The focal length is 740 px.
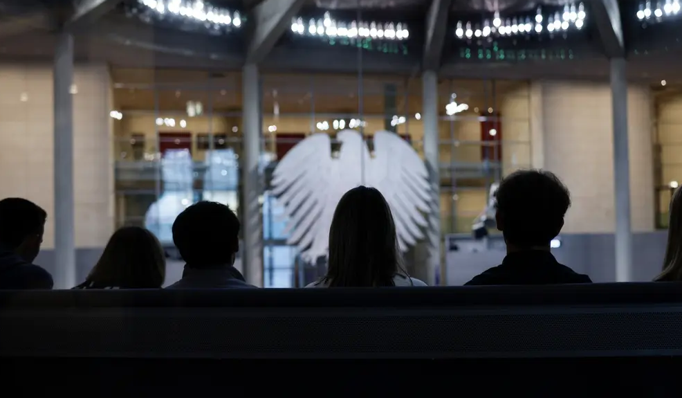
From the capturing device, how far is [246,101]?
632 inches

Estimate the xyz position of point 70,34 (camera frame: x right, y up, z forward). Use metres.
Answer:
(-4.96, 3.01, 13.57)

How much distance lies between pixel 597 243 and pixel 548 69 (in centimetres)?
421

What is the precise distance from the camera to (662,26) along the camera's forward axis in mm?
14760

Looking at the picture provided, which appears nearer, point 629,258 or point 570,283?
point 570,283

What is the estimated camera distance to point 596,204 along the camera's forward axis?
1743 centimetres

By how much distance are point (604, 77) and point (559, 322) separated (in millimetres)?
16055

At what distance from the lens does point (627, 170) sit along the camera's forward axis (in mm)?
16815

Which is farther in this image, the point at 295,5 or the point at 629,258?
the point at 629,258

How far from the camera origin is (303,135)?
16178 millimetres

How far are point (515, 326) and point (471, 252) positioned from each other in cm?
1411

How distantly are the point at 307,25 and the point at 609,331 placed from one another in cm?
1438

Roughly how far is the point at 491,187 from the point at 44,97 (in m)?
9.68

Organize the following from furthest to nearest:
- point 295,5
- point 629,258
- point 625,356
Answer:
point 629,258 → point 295,5 → point 625,356

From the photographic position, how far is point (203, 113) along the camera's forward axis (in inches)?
632

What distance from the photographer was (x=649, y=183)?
17168 mm

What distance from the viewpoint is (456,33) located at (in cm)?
1588

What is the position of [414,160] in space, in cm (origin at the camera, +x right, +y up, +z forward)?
(146, 75, 1457)

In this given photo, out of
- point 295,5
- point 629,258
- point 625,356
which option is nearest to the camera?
point 625,356

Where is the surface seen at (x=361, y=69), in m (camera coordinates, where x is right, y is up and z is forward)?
(0.45, 2.82, 16.06)

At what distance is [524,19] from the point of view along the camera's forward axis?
51.8 feet

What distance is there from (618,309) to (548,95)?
16171mm

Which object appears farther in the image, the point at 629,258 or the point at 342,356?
the point at 629,258
